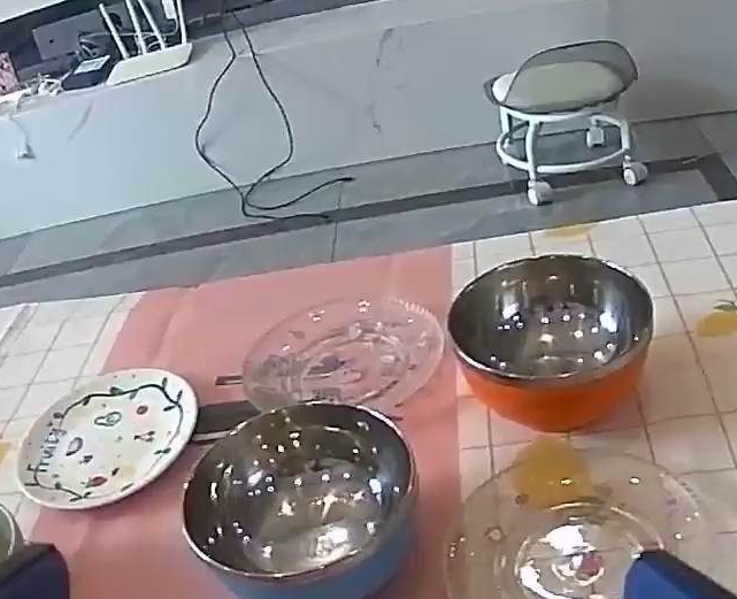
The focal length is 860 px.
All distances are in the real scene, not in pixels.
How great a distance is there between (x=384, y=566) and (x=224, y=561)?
0.087 m

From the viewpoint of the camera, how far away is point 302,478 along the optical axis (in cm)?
47.7

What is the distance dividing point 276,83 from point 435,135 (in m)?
0.360

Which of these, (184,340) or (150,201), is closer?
(184,340)

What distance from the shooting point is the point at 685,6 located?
65.88 inches

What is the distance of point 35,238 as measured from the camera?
199.7 centimetres

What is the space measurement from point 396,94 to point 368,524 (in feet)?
4.847

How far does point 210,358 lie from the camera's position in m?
0.683

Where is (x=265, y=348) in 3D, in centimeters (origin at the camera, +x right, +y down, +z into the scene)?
(-7.9, 3.7, 66.0)

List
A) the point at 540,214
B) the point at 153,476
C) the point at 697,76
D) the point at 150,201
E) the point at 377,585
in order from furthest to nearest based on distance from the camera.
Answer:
the point at 150,201 → the point at 697,76 → the point at 540,214 → the point at 153,476 → the point at 377,585

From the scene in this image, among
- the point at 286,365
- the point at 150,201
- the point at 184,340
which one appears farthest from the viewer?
the point at 150,201

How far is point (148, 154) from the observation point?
6.294 feet

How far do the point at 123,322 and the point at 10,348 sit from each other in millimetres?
119

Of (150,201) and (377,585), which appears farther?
(150,201)

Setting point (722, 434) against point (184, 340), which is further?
point (184, 340)

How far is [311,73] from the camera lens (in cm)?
180.4

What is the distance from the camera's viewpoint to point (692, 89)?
176.6cm

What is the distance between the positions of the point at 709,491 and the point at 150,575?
1.114 feet

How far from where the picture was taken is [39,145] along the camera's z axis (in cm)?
190.9

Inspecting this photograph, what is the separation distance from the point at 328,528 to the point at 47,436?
0.917ft

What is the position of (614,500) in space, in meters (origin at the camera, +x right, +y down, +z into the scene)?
(0.142, 0.114, 0.476)

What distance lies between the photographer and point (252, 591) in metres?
0.412

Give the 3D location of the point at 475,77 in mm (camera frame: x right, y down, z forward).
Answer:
(227, -473, 1796)
